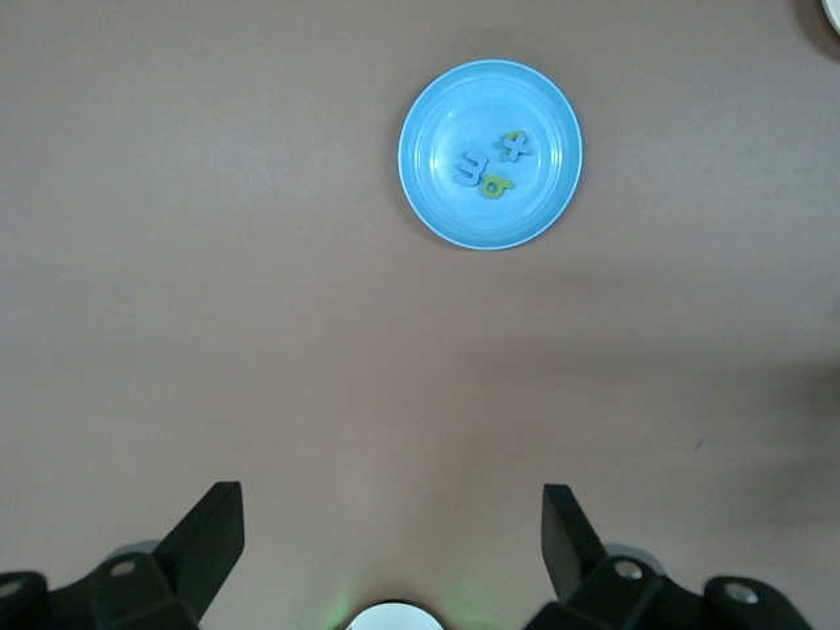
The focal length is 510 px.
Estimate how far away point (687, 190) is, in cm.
57.8
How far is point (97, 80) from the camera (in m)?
0.570
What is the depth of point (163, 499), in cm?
68.0
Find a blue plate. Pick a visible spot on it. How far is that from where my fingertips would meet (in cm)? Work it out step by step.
Where the fingertips would meet: at (392, 513), depth ≈ 16.4 cm
Blue plate: at (491, 143), depth ≈ 56.8 cm
Forward = object depth − fingertip depth = 56.8 − 16.4 = 40.4 cm
Right of the fingertips ≈ 8.6 cm
Down from the fingertips ≈ -26.0 cm
Straight-line distance = √(forward² + right² + down²) = √(40.4² + 8.6² + (-26.0)²) = 48.8 cm
